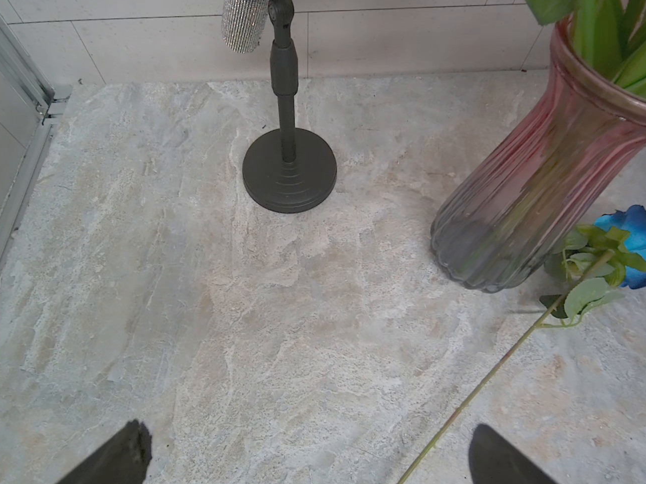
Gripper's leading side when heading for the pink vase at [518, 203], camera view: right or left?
Right.

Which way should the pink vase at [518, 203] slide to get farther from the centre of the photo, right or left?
Right.

